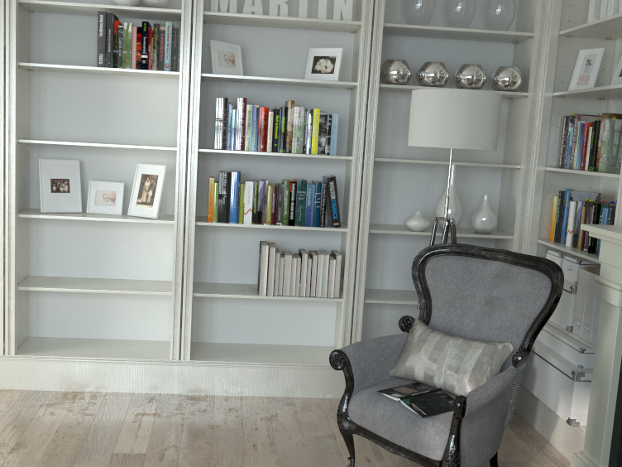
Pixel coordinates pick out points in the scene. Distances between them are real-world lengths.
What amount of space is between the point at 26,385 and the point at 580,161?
10.7 feet

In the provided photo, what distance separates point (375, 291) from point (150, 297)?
1.37m

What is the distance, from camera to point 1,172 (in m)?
3.87

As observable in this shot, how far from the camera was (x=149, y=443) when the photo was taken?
3462 mm

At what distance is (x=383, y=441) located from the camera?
3.08 metres

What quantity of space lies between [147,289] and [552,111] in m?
2.48

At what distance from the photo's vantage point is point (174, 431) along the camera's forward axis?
3.62 metres

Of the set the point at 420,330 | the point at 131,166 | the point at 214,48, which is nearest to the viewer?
the point at 420,330

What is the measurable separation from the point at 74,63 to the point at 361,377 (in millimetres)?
2465

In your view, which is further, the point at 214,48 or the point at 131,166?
the point at 131,166

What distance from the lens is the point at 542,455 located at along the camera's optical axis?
365cm

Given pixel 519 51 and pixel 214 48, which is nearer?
pixel 214 48

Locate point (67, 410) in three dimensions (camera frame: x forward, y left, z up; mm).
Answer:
(3792, 1280, -929)

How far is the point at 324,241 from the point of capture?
451 cm

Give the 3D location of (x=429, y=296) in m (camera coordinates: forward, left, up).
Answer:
(3.52, -0.56, -0.30)

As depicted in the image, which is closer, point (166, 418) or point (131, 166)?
point (166, 418)

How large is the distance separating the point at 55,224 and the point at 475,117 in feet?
8.19

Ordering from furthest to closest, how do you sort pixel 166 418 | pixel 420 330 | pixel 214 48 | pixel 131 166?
pixel 131 166
pixel 214 48
pixel 166 418
pixel 420 330

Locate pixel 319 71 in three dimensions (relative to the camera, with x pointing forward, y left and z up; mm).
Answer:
(4128, -47, 906)

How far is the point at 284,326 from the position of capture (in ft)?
15.0

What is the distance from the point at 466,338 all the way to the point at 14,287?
95.3 inches

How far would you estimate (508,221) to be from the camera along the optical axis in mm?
4448

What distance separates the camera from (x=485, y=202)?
4.30 m
